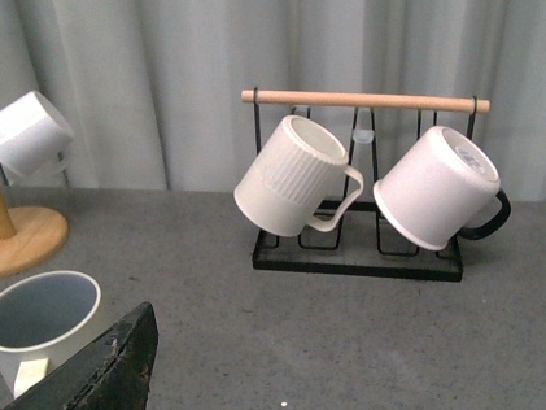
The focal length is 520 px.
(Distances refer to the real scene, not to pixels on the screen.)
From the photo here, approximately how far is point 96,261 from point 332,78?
0.35 metres

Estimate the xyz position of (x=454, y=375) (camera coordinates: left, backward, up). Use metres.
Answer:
(-0.155, -0.429, -0.146)

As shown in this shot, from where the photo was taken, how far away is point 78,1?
58.4cm

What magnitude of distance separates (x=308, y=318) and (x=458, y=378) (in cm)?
14.8

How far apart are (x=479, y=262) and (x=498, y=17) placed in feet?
0.95

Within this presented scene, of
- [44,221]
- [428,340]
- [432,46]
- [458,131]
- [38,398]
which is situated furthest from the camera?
[44,221]

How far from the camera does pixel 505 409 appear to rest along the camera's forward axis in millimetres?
397

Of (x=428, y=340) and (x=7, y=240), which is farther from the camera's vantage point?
(x=7, y=240)

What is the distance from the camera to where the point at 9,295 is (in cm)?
40.5

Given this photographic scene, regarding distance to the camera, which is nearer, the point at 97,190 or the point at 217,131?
the point at 217,131

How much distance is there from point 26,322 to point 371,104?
0.36 m

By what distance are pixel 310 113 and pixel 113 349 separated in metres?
0.51

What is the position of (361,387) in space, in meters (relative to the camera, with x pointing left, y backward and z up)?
(-0.074, -0.426, -0.152)

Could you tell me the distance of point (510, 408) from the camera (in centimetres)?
39.8

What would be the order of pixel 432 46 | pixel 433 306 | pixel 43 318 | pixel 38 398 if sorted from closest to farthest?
pixel 38 398, pixel 43 318, pixel 433 306, pixel 432 46

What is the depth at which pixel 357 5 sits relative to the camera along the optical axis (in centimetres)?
56.6

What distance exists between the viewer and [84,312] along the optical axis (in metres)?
0.42

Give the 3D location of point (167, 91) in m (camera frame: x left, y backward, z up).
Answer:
(0.132, -0.667, 0.144)

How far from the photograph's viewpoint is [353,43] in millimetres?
590

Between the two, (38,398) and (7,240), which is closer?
(38,398)

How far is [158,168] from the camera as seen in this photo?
2.350 ft

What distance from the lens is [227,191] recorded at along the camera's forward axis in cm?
72.0

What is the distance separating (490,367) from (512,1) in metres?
0.42
